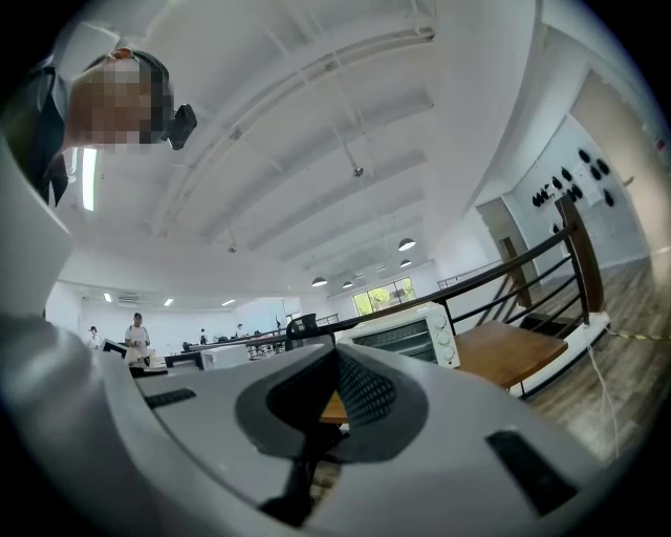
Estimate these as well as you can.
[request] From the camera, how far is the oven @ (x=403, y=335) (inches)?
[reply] 22.9 in
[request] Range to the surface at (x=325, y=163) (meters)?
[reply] 2.689 m
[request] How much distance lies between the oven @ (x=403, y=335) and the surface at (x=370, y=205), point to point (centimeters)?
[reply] 401.0 cm
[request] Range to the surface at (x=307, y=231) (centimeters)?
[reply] 453.1 cm
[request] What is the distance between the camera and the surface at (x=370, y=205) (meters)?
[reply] 4.048 m
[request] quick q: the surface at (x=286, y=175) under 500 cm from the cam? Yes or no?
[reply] yes
